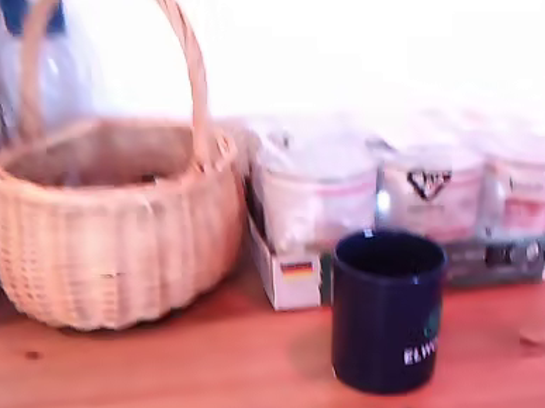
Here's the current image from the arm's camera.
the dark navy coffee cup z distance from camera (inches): 17.0
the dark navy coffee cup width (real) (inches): 2.9
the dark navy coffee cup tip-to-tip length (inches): 4.7
